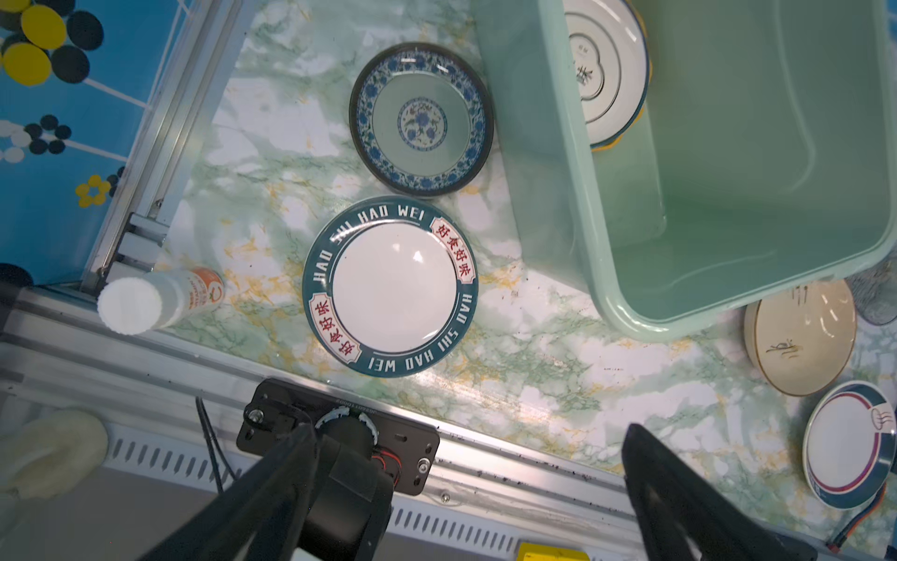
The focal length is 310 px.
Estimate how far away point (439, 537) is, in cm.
37.4
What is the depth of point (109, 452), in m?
0.308
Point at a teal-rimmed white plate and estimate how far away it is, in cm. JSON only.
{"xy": [390, 287], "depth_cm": 35.2}
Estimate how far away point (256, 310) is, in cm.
32.8
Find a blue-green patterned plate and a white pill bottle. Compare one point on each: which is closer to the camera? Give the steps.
Blue-green patterned plate: at (421, 119), depth ≈ 34.7 cm
White pill bottle: at (155, 301), depth ≈ 23.9 cm
Comparison: 23.9 < 34.7
Closer to the camera: white pill bottle
